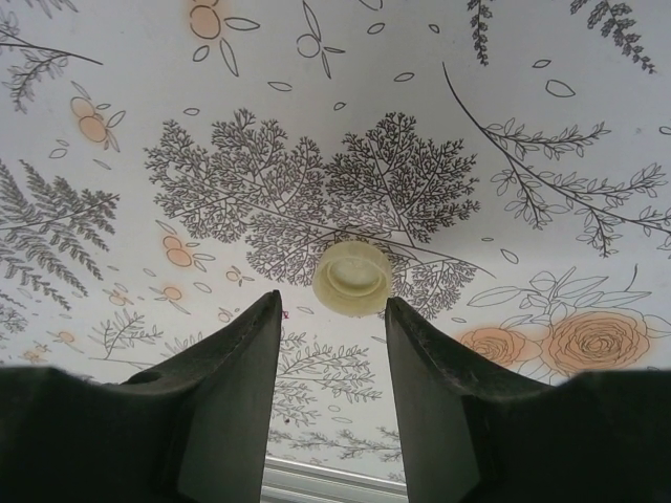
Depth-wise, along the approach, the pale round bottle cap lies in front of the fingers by 1.8 centimetres.
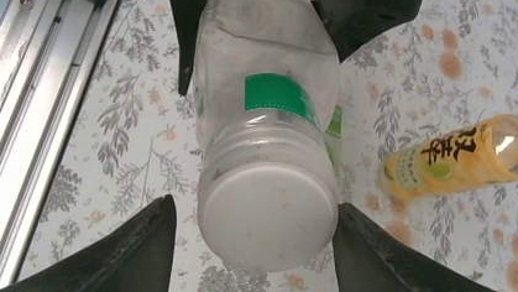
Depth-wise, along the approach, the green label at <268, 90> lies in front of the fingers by 3.7 centimetres.
